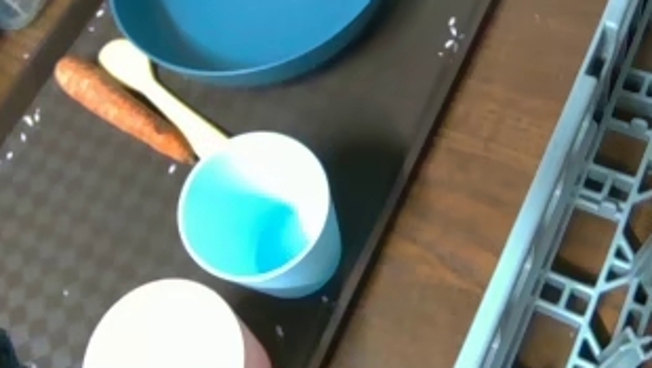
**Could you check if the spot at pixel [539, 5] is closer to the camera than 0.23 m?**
No

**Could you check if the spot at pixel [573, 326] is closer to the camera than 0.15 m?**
No

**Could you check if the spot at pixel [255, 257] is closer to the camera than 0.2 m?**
No

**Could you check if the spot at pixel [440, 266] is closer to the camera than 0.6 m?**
Yes

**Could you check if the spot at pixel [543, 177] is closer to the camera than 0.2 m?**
No

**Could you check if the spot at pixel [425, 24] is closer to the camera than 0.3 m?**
No

